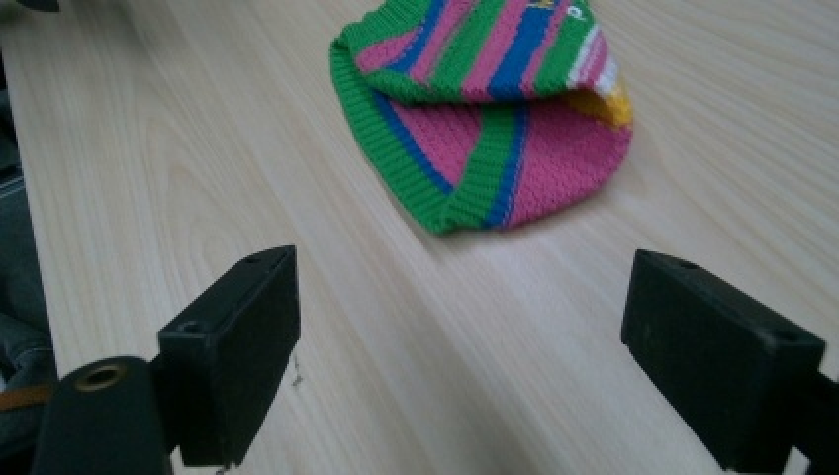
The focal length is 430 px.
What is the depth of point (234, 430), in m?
0.067
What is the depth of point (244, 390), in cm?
7.0
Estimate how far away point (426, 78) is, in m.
0.197
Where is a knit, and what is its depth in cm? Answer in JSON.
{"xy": [479, 86], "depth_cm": 18.9}
